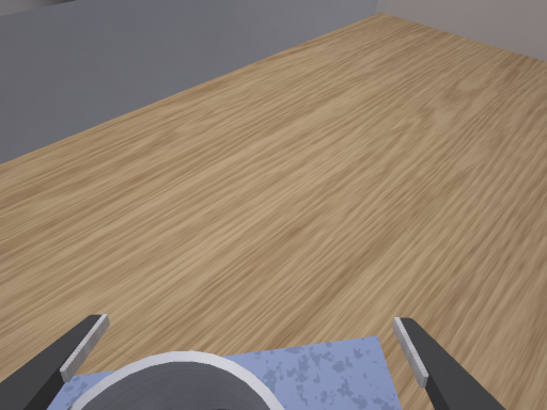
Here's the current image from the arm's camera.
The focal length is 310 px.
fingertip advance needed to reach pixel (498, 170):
0.216 m
